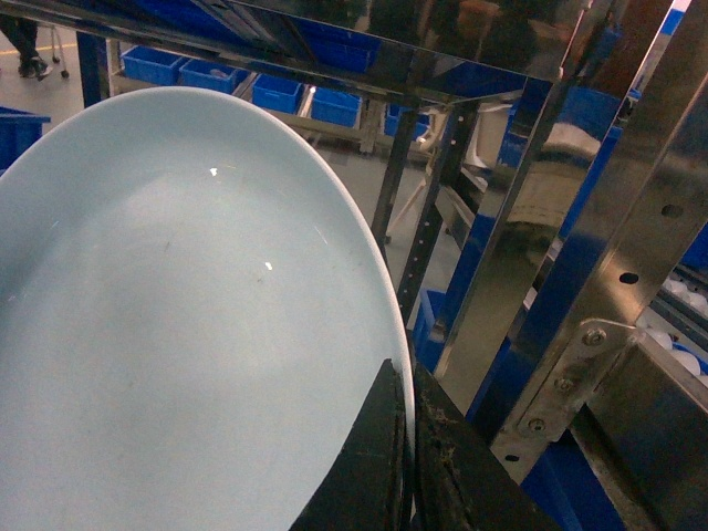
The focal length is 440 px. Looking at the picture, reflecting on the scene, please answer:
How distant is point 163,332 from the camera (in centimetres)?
13.4

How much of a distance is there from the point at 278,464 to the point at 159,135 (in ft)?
0.33

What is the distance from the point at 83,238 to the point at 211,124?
0.211ft

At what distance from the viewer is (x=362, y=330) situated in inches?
4.07

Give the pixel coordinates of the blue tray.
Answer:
[277, 94]

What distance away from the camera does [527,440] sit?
376mm

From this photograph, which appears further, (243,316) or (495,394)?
(495,394)

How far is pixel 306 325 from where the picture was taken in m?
0.12

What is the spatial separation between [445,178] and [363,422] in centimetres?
91.1

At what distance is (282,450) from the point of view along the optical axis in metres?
0.11

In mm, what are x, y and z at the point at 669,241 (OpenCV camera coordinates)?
(191, -21, 273)

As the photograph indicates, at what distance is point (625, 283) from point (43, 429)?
0.32 m

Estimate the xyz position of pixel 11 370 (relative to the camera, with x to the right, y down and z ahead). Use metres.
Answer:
(-0.113, 0.031, 0.142)

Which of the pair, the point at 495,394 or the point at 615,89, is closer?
the point at 615,89

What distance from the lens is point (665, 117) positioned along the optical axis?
24.5 centimetres

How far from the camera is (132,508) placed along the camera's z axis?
12.4 centimetres

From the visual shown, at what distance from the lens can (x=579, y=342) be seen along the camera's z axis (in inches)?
12.51

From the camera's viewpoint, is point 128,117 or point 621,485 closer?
point 128,117
